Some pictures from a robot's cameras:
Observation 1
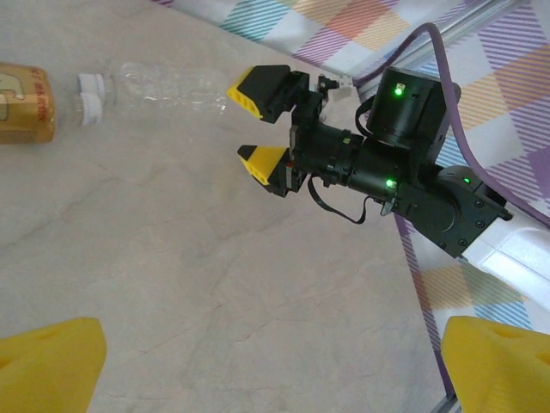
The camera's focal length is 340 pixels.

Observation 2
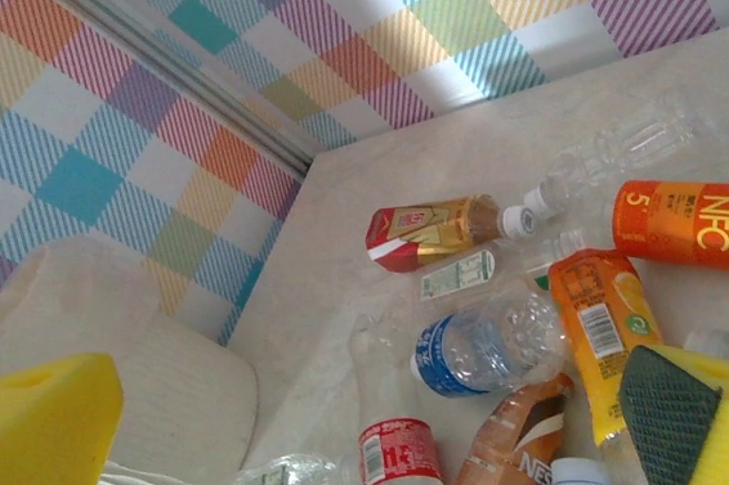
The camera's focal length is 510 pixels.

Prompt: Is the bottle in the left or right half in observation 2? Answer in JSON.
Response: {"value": "right"}

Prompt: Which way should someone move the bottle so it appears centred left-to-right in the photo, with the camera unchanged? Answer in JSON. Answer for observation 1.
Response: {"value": "right"}

